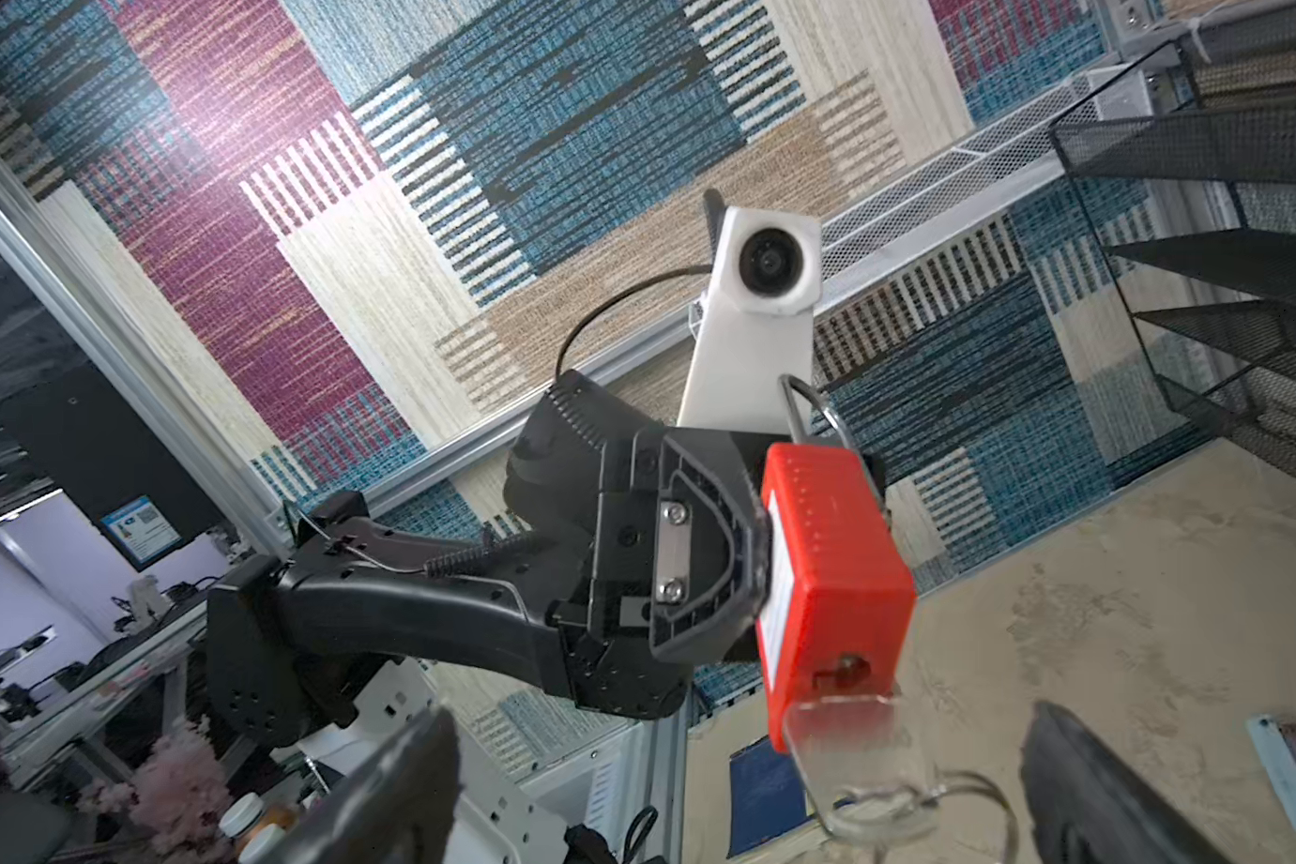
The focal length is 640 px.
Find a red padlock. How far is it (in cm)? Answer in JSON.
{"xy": [838, 609], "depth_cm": 10.6}
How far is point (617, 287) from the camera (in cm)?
67.3
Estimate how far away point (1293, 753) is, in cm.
39.7
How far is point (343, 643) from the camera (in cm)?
35.7
